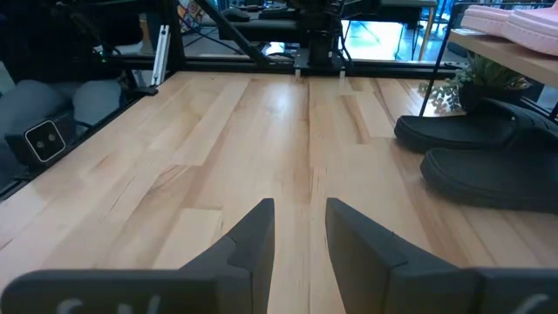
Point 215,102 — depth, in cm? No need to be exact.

55 cm

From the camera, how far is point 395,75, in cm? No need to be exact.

70 cm

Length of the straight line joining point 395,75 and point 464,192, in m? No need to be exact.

0.48 m

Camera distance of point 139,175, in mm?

351 mm

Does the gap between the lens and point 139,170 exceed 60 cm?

no

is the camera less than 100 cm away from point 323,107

yes

